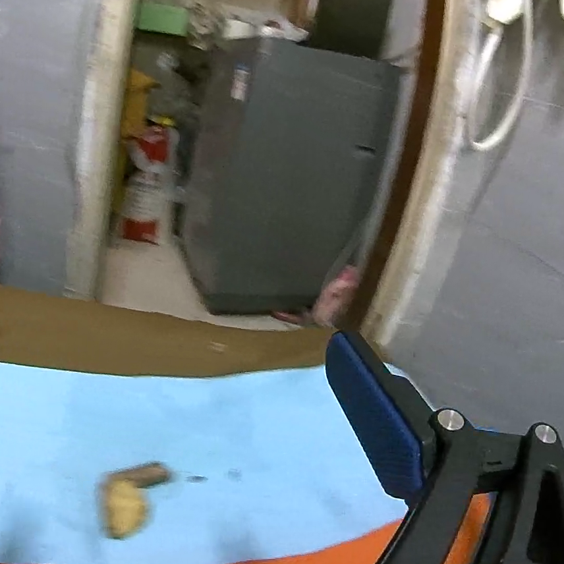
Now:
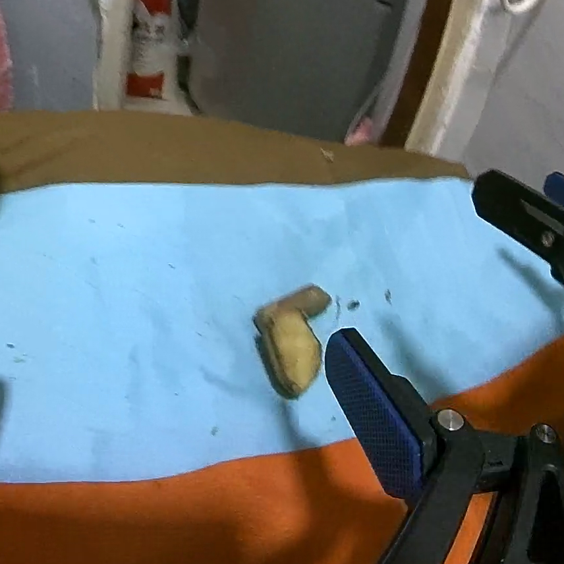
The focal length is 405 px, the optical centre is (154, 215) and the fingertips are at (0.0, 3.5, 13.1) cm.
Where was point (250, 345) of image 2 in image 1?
[91, 498]
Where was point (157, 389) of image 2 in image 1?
[16, 512]
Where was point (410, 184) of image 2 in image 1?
[288, 374]
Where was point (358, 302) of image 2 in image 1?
[201, 477]
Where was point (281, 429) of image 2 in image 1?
[93, 556]
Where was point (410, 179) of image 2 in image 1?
[291, 369]
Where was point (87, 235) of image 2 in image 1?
out of view
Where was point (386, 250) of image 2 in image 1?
[246, 434]
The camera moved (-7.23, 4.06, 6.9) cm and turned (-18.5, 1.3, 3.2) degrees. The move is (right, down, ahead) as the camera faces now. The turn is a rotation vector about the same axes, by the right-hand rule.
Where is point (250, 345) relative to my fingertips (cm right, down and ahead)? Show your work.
Same point in image 1: (91, 498)
Lens distortion: too large to triangulate
Depth ≈ 15.8 cm
Right of the camera ≈ 4.0 cm
Down from the camera ≈ 5.4 cm
Offset = (right, down, depth) − fingertips = (4.0, 5.4, 15.8) − (0.0, 3.5, 13.1) = (4.0, 1.9, 2.7) cm
Would the fingertips close on that exact spot? no
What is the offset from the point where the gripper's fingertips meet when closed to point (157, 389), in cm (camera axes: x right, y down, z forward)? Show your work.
Same point in image 1: (16, 512)
Lens distortion: too large to triangulate
Depth ≈ 13.6 cm
Right of the camera ≈ 0.1 cm
Down from the camera ≈ 6.2 cm
Offset = (right, down, depth) − fingertips = (0.1, 6.2, 13.6) − (0.0, 3.5, 13.1) = (0.1, 2.7, 0.5) cm
Would the fingertips close on that exact spot? no
